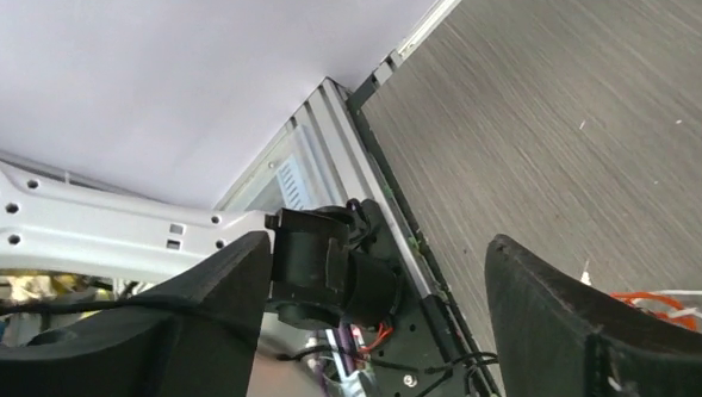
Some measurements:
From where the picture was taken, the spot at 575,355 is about 7.8 cm away.
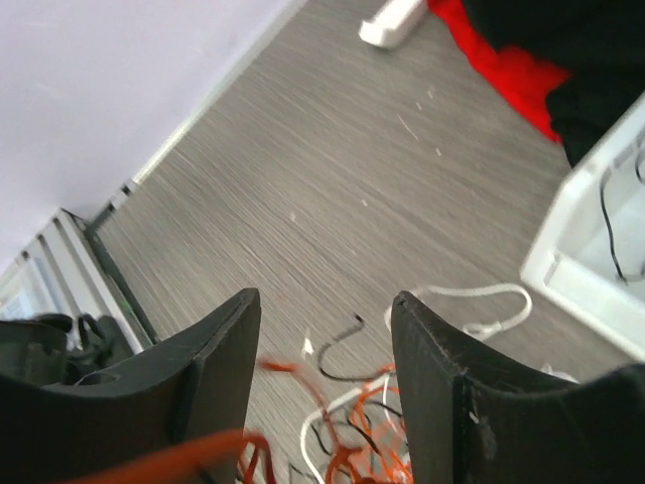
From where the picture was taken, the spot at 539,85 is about 32.3 cm away.
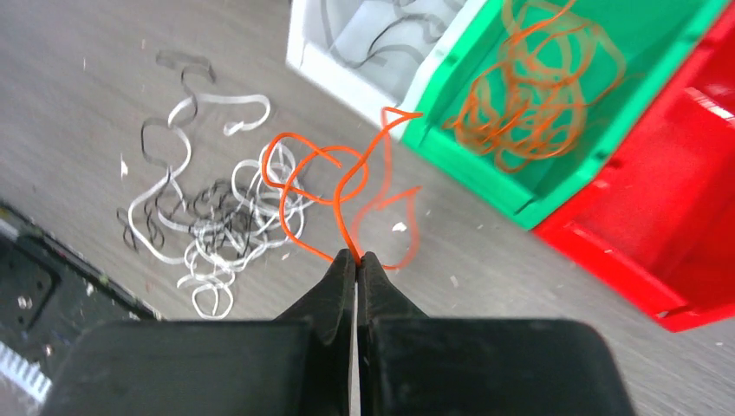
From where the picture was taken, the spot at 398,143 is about 32.9 cm away.
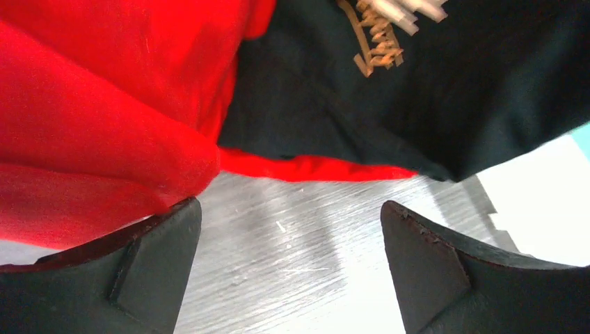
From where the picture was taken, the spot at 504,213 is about 25.6 cm away.
